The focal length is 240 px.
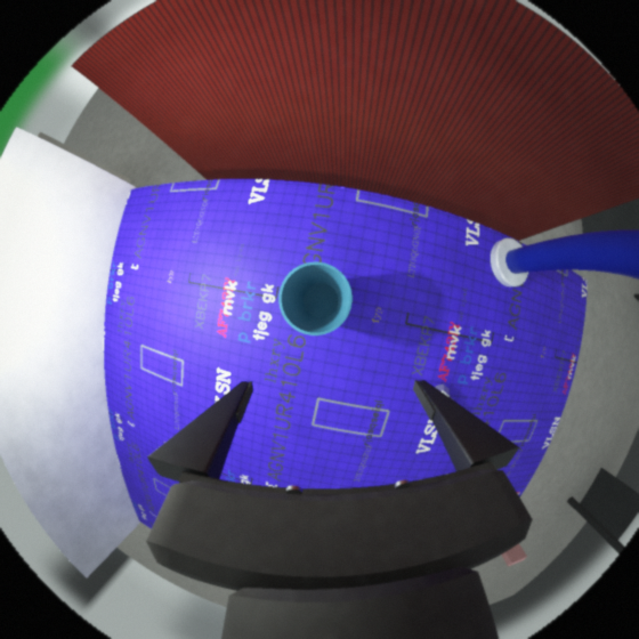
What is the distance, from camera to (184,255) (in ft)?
1.285

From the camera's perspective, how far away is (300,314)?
332 mm

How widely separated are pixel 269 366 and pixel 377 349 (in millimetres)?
179

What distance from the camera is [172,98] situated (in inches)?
11.04

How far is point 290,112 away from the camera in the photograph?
1.189 feet

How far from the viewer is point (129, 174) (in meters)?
1.099

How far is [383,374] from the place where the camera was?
372 millimetres

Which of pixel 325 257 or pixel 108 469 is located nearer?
pixel 325 257

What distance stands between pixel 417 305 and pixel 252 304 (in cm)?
27.0

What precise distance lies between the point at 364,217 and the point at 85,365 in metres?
0.700

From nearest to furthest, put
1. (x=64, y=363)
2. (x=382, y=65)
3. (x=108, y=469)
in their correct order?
(x=382, y=65) → (x=64, y=363) → (x=108, y=469)

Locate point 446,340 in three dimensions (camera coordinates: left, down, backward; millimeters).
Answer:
(-215, 36, -360)

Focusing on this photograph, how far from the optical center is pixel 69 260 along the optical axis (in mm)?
285

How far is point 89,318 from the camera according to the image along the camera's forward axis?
14.68 inches

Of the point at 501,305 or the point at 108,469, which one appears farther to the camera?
the point at 108,469

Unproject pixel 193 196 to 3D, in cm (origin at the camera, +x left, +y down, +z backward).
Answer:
(25.3, -24.6, -38.5)

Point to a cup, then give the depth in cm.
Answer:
(315, 298), 37.1 cm

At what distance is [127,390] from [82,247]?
1.159ft
